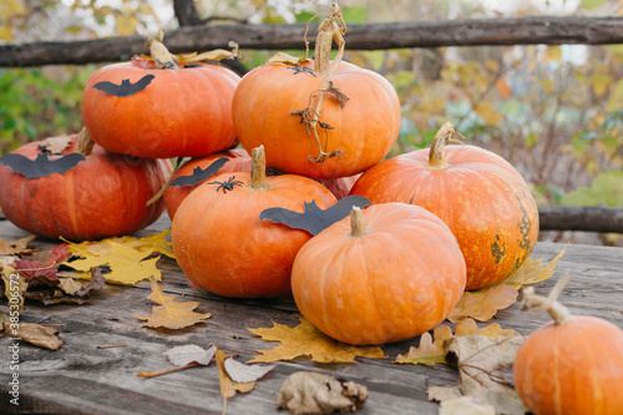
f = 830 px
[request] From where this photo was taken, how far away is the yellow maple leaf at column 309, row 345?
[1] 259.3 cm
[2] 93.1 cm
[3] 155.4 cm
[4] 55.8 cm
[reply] 2
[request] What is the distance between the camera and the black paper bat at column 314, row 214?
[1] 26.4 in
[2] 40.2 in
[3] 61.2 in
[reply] 2
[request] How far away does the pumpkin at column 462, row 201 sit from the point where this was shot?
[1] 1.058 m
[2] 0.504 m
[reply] 1
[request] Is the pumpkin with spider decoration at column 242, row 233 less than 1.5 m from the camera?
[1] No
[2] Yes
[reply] 2
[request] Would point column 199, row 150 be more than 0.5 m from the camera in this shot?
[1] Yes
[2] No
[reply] 1
